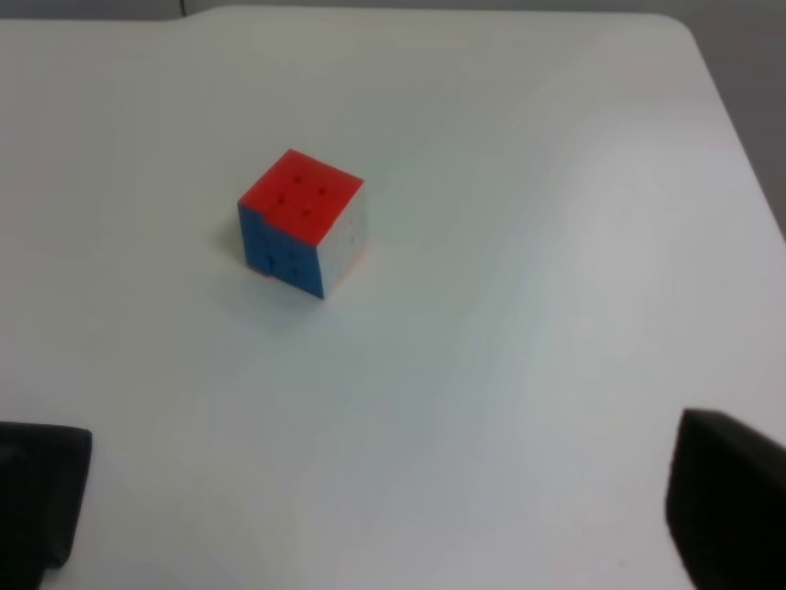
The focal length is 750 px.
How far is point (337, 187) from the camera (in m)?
0.424
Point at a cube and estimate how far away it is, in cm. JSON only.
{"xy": [303, 232], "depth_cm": 40.8}
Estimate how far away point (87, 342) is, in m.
0.430
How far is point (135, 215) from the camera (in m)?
0.483
